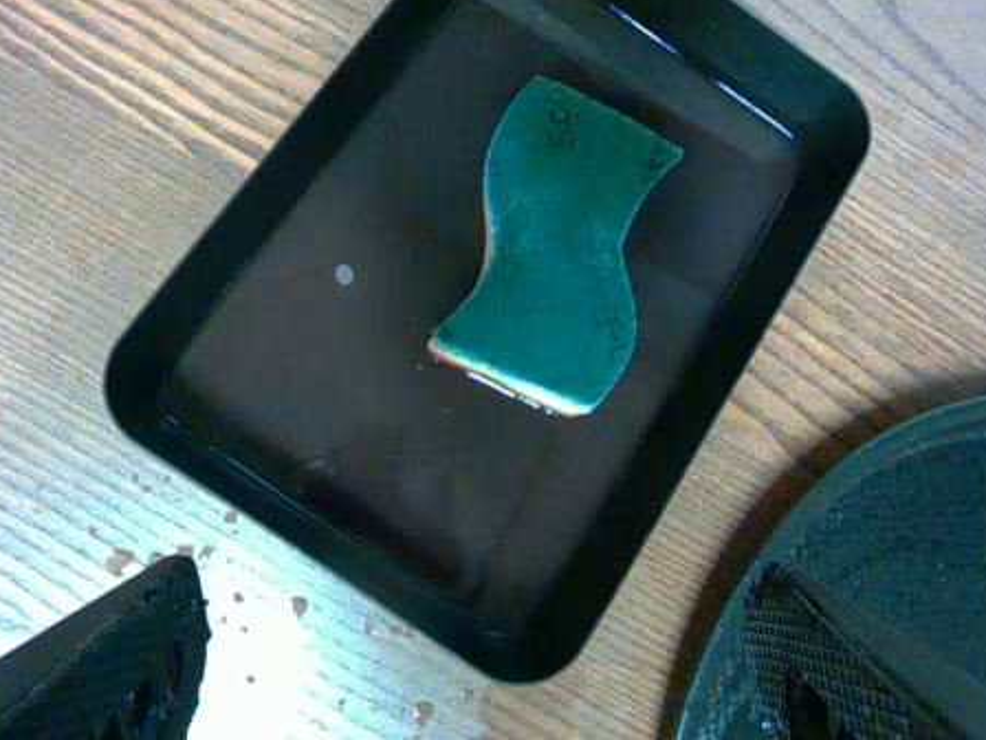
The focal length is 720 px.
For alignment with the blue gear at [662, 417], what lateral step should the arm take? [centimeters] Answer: blue gear not found
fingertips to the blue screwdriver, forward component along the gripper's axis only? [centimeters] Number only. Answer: not in this picture
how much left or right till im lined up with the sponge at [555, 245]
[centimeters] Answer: right 2.9
